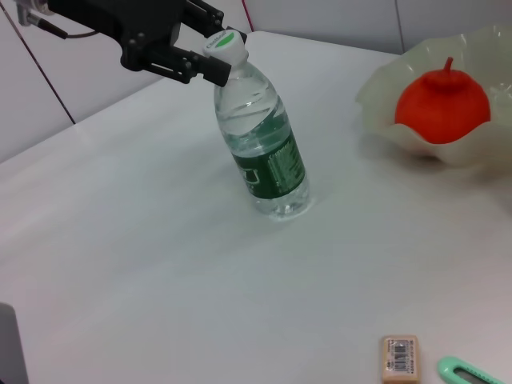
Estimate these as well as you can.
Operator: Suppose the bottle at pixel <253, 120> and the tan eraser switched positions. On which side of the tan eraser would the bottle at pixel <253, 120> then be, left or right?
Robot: right
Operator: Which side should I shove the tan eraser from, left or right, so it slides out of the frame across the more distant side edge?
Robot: right
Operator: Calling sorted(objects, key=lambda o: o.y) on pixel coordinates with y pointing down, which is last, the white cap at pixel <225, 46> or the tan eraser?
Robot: the tan eraser
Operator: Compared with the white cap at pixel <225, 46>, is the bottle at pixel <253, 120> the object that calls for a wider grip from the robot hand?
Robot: yes
